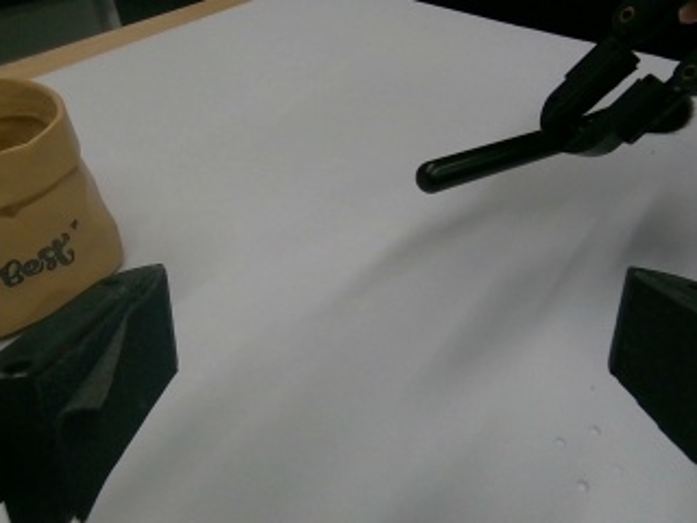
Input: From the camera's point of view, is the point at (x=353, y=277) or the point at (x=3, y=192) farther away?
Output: Looks like the point at (x=353, y=277).
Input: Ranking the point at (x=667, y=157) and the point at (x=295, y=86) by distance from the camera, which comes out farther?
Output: The point at (x=295, y=86) sits farther back.
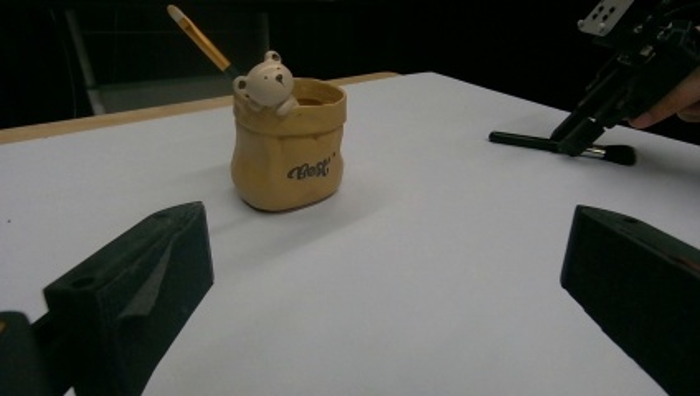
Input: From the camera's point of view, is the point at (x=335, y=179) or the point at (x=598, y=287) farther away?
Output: Looks like the point at (x=335, y=179).
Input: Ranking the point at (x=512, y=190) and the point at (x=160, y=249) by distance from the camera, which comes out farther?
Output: The point at (x=512, y=190) sits farther back.
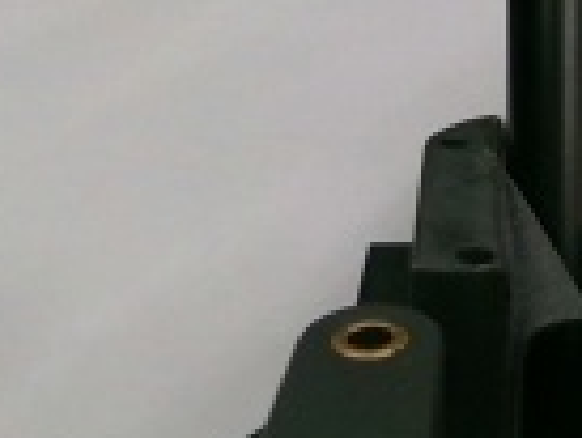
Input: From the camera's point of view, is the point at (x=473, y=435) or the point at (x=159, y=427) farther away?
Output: Looks like the point at (x=159, y=427).
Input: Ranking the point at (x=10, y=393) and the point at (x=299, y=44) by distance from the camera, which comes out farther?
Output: The point at (x=299, y=44) sits farther back.
